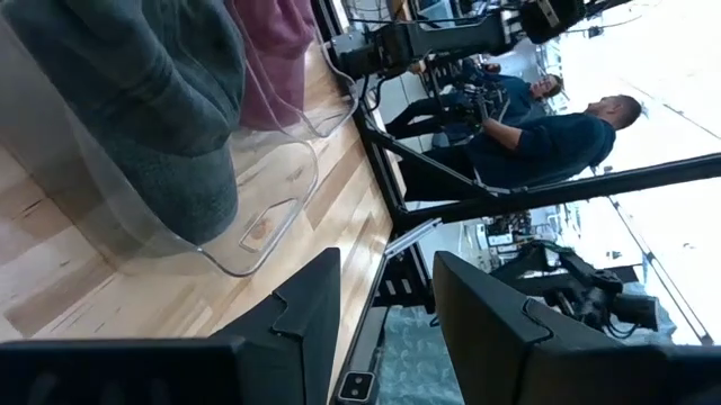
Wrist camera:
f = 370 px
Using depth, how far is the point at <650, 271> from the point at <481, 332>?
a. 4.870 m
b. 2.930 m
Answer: a
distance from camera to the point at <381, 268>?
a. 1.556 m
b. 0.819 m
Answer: b
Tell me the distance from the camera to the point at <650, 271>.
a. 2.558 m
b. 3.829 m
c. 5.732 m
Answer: b
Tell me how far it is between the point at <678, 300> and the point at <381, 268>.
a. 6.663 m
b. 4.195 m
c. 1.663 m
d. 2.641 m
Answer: b
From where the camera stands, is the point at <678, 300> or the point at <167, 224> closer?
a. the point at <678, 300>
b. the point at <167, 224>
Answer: b
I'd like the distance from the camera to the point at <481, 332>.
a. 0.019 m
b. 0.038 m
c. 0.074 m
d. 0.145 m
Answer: c
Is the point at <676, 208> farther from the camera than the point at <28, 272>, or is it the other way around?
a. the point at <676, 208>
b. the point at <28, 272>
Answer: a
